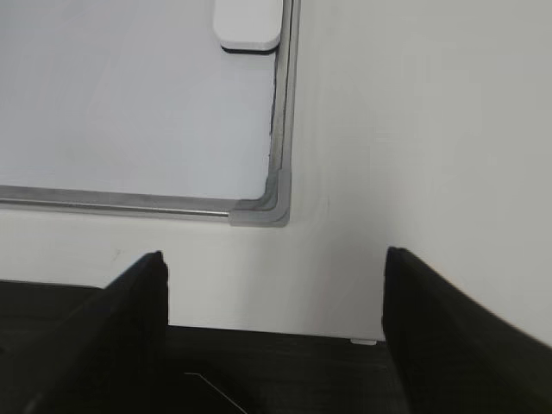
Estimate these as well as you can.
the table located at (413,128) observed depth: 37 cm
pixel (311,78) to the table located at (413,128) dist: 10 cm
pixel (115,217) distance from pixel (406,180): 24 cm
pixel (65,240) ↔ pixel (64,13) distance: 23 cm
